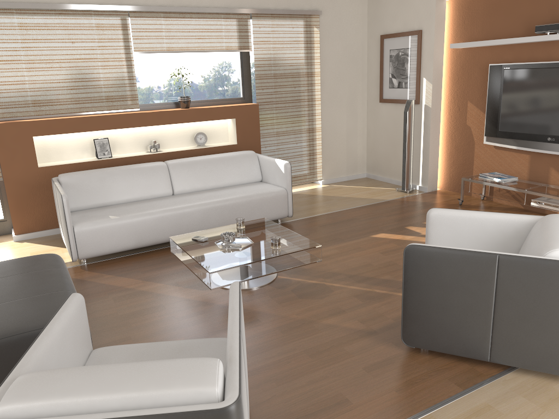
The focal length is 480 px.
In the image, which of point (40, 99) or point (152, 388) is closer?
point (152, 388)

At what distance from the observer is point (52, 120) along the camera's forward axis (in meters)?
4.94

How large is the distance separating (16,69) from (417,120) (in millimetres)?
4585

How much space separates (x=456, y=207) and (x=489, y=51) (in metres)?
1.78

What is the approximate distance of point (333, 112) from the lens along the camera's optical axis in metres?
6.73

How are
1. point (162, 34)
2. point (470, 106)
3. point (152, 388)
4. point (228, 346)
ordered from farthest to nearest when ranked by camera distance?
point (470, 106), point (162, 34), point (228, 346), point (152, 388)

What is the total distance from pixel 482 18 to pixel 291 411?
491 cm

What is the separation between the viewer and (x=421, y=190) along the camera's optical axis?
6.31m

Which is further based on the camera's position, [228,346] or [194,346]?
[194,346]

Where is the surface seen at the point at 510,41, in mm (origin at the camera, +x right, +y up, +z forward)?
(2368, 1729, 4970)

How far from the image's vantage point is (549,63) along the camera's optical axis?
15.6ft

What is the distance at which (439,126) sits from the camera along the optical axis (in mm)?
6093

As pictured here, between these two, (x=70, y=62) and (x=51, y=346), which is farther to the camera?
(x=70, y=62)

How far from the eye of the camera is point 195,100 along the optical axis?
595 centimetres

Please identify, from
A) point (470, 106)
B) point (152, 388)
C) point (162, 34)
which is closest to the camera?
point (152, 388)

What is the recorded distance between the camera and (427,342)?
8.74 ft

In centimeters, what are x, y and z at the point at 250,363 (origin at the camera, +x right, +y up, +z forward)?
(-16, -86, 271)

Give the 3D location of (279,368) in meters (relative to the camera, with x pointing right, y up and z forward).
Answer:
(0.00, -0.87, 2.66)

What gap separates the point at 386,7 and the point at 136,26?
321cm

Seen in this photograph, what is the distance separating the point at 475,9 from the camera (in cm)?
547

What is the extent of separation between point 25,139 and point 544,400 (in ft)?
15.9

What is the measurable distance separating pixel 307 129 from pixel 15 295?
14.7ft

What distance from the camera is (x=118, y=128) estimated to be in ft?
17.3
